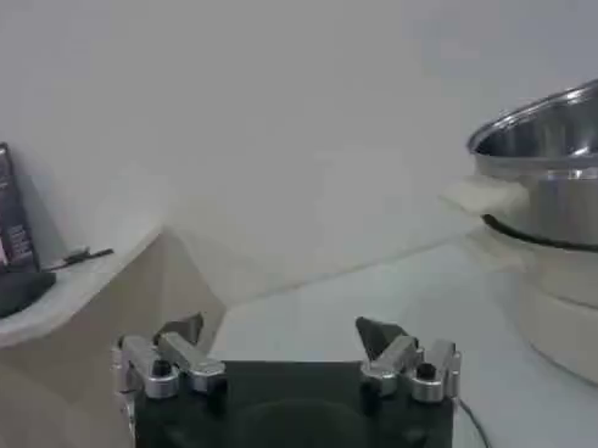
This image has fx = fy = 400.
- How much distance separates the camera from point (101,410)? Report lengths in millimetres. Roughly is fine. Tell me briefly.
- Around 923 mm.
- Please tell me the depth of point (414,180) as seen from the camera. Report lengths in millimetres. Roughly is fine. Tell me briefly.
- Depth: 721 mm.
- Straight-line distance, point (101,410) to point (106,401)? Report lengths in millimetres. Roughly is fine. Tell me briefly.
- Around 34 mm, point to point.
